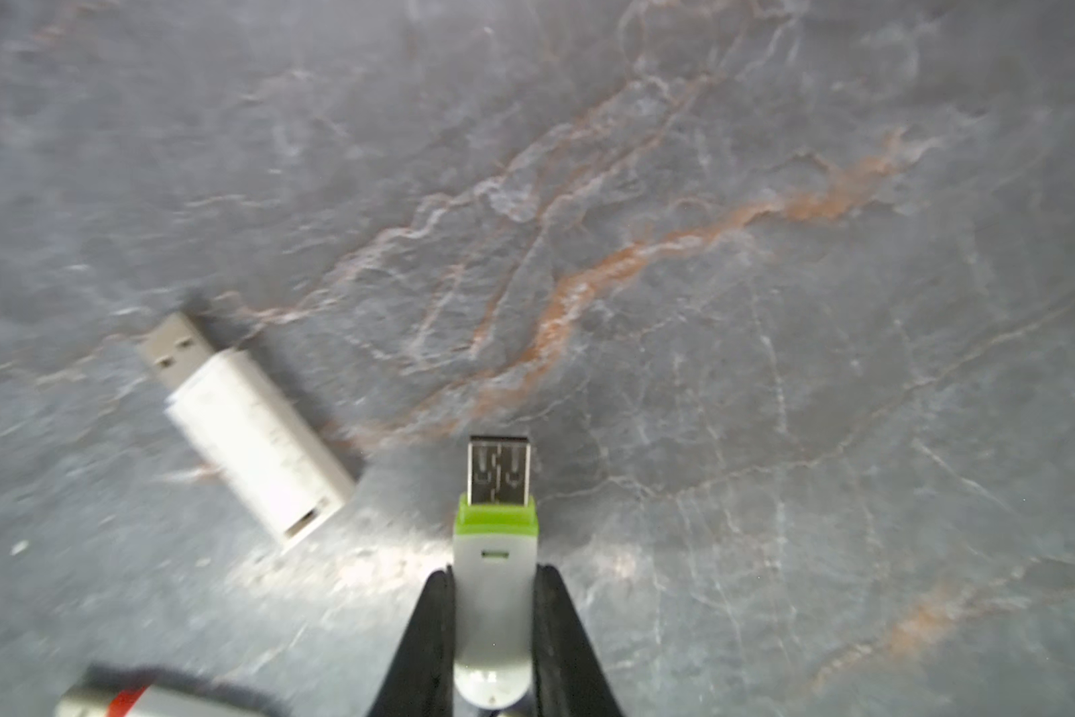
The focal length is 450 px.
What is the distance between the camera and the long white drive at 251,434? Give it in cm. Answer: about 9.8 centimetres
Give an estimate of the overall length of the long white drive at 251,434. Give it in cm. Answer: about 5.4 centimetres
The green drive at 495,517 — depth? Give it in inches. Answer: about 3.5 inches
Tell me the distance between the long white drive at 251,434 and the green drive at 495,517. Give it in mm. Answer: about 55 millimetres
